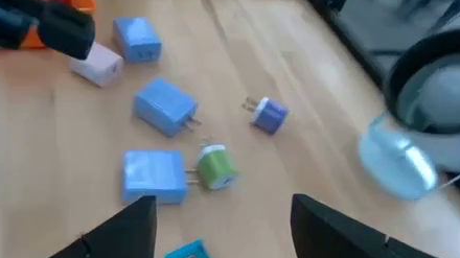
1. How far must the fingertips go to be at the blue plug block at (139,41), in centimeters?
About 35.1 centimeters
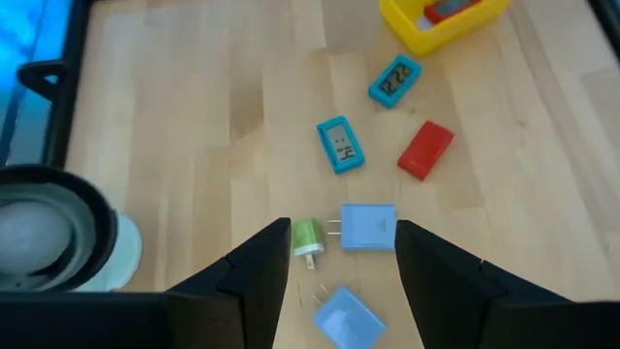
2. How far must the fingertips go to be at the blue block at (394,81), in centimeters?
About 31.5 centimeters
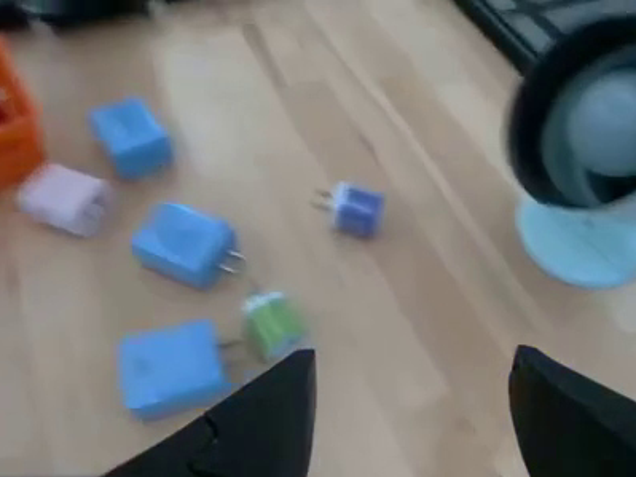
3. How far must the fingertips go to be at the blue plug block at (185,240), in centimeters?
About 28.4 centimeters
